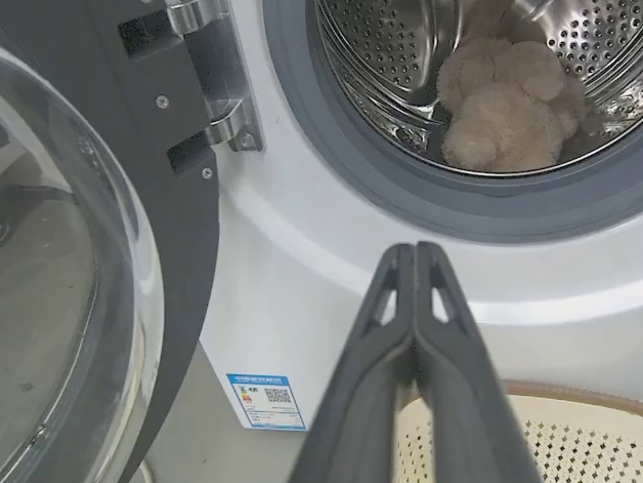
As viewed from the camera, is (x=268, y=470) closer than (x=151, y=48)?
No

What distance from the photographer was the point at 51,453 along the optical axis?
0.30 metres

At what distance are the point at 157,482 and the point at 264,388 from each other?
0.20m

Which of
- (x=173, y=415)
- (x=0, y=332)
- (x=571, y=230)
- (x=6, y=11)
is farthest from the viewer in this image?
(x=173, y=415)

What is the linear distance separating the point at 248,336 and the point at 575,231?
1.074ft

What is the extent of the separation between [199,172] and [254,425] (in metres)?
0.40

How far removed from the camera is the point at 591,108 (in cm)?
61.2

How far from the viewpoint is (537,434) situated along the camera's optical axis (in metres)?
0.49

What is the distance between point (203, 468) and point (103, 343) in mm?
411

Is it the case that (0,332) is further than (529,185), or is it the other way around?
(529,185)

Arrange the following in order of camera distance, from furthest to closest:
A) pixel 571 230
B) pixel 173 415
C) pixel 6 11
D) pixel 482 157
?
pixel 173 415, pixel 482 157, pixel 571 230, pixel 6 11

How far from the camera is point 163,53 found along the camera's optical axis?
300 millimetres

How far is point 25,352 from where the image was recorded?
1.006 feet

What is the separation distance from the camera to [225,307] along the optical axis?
1.631 ft

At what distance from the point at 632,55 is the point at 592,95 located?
7.6 centimetres

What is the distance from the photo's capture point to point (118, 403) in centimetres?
25.9

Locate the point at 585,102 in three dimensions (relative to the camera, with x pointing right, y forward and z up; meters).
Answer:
(0.346, 0.611, 0.187)

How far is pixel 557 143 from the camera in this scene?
573mm

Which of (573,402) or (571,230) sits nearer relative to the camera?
(571,230)

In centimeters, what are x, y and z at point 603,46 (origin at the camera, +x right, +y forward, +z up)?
(37.8, 61.4, 26.7)

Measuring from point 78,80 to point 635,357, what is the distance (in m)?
0.47

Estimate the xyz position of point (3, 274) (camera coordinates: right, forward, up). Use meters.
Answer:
(-0.161, 0.285, -0.016)

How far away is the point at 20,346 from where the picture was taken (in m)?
0.30
